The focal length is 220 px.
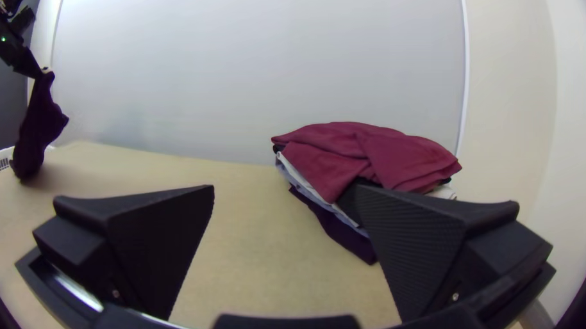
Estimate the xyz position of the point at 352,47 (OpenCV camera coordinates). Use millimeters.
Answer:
(168, -319, 532)

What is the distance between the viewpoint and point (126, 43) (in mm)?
528

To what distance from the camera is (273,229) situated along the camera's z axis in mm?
324

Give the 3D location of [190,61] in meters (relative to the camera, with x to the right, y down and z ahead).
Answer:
(-0.308, -0.300, 0.555)

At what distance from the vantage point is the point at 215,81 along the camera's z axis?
57.5 cm

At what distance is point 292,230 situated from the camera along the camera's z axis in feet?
1.068

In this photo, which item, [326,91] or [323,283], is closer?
[323,283]

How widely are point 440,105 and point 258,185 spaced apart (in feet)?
1.972

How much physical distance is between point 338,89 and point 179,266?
58.5 cm

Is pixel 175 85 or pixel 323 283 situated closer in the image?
pixel 323 283

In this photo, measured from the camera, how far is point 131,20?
49.6 cm

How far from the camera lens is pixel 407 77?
55.2cm

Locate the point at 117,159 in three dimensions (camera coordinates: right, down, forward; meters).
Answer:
(-0.513, 0.006, 0.497)

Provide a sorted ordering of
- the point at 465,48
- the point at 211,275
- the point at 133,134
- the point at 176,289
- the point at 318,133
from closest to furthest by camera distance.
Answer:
the point at 176,289 → the point at 211,275 → the point at 318,133 → the point at 465,48 → the point at 133,134

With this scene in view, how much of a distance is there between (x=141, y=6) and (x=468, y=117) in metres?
1.222

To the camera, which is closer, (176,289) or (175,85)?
(176,289)

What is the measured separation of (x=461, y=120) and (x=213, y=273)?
2.658 ft

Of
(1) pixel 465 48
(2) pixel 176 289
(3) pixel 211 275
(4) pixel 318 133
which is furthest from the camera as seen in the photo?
(1) pixel 465 48

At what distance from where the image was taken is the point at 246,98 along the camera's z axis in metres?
0.589

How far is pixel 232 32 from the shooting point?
525mm

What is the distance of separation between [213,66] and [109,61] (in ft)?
1.575

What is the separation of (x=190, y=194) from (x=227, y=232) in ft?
0.817

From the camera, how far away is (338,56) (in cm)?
54.2
